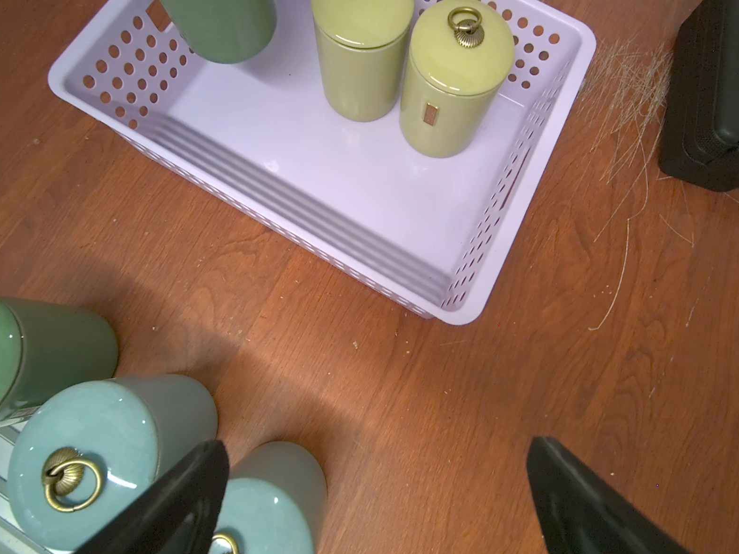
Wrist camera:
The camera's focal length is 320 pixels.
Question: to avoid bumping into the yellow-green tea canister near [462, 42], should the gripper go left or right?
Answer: left

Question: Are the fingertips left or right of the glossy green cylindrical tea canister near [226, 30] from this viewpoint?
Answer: right

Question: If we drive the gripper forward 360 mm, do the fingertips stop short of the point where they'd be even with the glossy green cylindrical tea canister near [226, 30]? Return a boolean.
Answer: false

